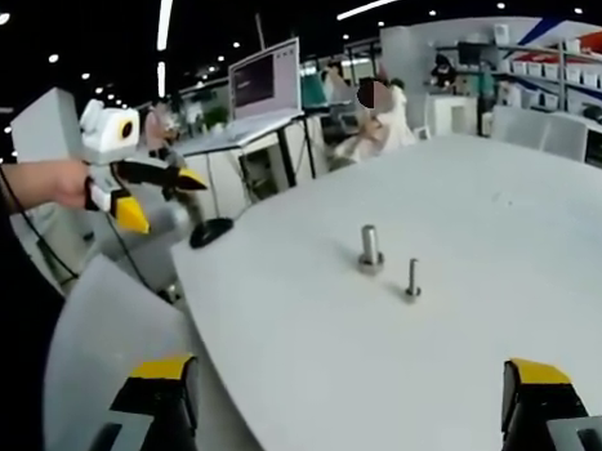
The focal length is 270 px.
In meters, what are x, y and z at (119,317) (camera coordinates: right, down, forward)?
(-0.235, 0.108, 0.275)

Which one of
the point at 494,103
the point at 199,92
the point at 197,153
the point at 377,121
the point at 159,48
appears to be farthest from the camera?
the point at 199,92

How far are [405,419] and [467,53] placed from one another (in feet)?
14.558

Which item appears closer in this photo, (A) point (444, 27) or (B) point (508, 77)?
(B) point (508, 77)

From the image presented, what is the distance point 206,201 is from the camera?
1.110 m

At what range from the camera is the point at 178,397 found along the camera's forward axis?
0.071 meters

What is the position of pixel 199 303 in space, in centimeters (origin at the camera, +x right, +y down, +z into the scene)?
(-15.9, 11.5, 38.7)

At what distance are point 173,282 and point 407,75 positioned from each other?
539.6cm

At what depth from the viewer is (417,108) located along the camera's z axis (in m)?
2.488

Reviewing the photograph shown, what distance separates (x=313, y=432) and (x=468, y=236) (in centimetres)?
36.6

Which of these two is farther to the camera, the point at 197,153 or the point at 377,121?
the point at 377,121

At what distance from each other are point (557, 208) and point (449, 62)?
4672mm

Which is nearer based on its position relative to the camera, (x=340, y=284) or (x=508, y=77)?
(x=340, y=284)

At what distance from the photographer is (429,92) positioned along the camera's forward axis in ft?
14.385

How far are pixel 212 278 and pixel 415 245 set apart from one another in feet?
1.102

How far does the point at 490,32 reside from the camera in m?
3.221

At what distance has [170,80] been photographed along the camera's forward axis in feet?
14.579

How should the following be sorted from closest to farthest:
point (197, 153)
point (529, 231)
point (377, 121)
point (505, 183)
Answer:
point (529, 231) < point (505, 183) < point (197, 153) < point (377, 121)

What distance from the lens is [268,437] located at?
0.191 meters

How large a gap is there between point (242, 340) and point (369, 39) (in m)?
6.008

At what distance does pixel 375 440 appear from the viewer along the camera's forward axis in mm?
169

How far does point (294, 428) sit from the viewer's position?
196mm

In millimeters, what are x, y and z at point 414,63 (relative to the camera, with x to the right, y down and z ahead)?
(2128, -3319, 4457)
